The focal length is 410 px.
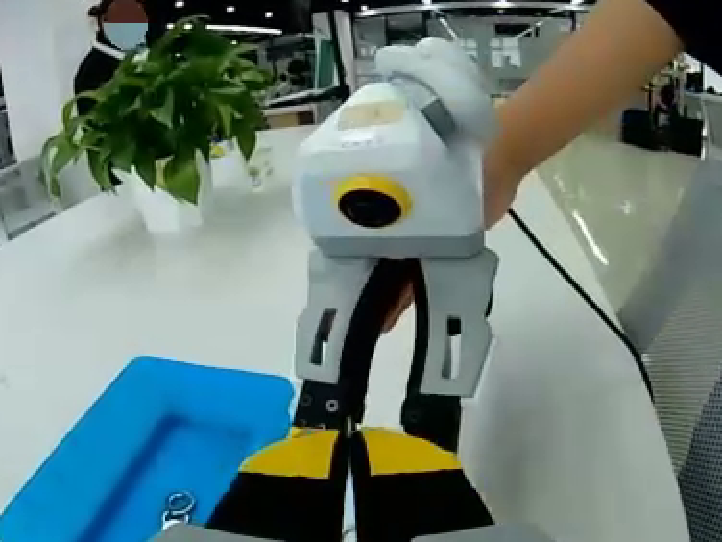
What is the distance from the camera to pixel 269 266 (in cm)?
47.6

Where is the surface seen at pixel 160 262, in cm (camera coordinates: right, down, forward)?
(-28.1, -0.9, 52.1)

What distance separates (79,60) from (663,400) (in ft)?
11.746

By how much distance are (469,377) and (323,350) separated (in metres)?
0.065

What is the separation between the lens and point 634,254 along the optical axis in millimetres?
2182

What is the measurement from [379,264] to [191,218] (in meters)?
0.541

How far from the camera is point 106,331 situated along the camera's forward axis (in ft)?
1.217

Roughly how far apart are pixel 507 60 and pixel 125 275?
5.966 m

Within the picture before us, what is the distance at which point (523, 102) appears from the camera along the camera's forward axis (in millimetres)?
210

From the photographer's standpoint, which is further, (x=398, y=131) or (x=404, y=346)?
(x=404, y=346)

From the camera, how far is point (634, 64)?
0.185 m

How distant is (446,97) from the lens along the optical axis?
0.441 ft

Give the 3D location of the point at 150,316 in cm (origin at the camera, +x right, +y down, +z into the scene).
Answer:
(-22.6, 5.2, 39.6)

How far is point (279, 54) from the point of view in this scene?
4930mm

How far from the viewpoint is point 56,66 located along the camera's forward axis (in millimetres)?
2091

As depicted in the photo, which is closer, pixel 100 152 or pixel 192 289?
pixel 192 289

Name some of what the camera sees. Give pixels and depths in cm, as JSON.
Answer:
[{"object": "potted plant", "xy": [168, 112], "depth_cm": 44.5}]
